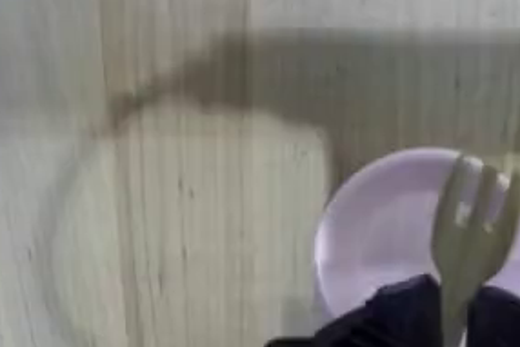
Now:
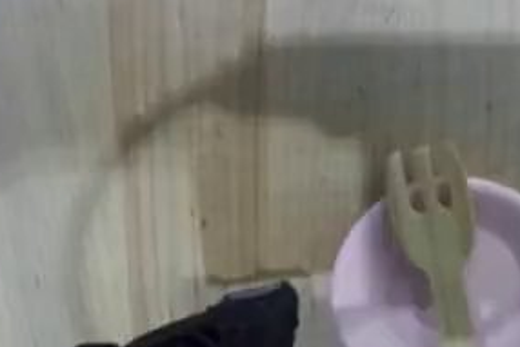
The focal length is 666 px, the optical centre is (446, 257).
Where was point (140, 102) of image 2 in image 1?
[130, 79]
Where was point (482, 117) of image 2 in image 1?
[451, 92]
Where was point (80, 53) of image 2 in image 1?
[72, 33]
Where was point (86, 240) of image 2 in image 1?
[77, 212]
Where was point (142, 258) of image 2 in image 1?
[132, 229]
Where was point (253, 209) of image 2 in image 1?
[239, 181]
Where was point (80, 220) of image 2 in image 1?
[72, 193]
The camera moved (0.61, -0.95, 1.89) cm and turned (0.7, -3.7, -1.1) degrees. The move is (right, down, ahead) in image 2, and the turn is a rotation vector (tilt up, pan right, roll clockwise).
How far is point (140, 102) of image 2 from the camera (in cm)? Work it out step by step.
Match in image 1: (130, 79)
Lens distortion: small
Corrected for the turn = (130, 79) rotated by (-0.7, 3.7, 1.1) degrees = (185, 87)
Shift in x = 185 - 140 = 45 px
Pixels from centre = 185 - 446 = -261 px
Depth = (focal length · move right - pixels from centre · move ahead) / shift = (666 · 0.61 - (-261) · 1.89) / 45 = (406.26 - (-493.29)) / 45 = 899.55 / 45 = 20.0 cm
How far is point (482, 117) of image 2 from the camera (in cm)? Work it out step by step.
Match in image 1: (451, 92)
Lens distortion: small
Corrected for the turn = (451, 92) rotated by (-0.7, 3.7, 1.1) degrees = (497, 101)
Shift in y = 101 - 117 = -16 px
Pixels from centre = 101 - 257 = -156 px
Depth = (focal length · move down - pixels from centre · move ahead) / shift = (666 · (-0.95) - (-156) · 1.89) / (-16) = (-632.7 - (-294.84)) / (-16) = -337.86 / (-16) = 21.1 cm
